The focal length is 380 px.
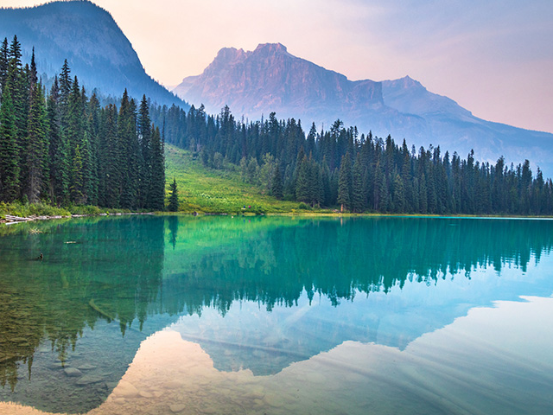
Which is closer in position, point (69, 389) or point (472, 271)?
point (69, 389)

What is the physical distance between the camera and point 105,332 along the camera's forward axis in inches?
367

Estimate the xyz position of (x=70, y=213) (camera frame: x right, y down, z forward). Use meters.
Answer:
(-31.40, 1.00, 57.12)

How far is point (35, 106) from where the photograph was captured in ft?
162

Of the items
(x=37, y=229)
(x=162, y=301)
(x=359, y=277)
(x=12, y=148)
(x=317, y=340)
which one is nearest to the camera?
(x=317, y=340)

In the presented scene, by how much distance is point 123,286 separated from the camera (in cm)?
1434

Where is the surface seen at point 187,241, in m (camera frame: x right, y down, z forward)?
(-7.19, 2.77, 30.48)

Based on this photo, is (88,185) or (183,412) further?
(88,185)

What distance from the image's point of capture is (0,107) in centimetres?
4399

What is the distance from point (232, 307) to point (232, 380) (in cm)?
533

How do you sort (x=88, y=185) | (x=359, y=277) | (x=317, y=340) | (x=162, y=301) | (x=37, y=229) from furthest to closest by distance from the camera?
1. (x=88, y=185)
2. (x=37, y=229)
3. (x=359, y=277)
4. (x=162, y=301)
5. (x=317, y=340)

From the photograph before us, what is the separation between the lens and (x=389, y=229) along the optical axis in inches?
2066

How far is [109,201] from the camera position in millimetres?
70028

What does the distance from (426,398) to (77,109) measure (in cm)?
7220

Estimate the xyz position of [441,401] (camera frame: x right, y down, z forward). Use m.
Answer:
(2.92, 3.43, 6.68)

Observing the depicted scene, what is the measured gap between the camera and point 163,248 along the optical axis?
2580cm

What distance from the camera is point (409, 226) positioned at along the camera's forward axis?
204ft

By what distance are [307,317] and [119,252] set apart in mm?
15568

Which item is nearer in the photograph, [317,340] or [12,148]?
[317,340]

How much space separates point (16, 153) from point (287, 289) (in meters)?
44.2

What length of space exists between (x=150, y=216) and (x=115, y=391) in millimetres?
65789

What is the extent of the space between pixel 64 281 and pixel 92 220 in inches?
1589

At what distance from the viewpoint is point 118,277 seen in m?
16.0
